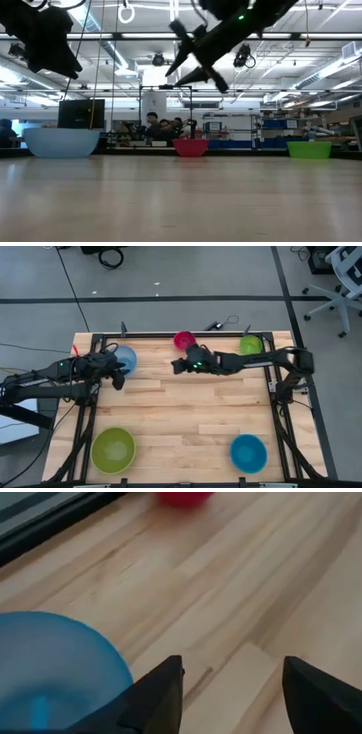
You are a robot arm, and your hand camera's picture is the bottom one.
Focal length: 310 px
Projected onto the approach axis, the distance from the fingertips to the light blue bowl at pixel x=11, y=669 comes to 0.15 m.
The lateral correction needed for the light blue bowl at pixel x=11, y=669 is to the left.
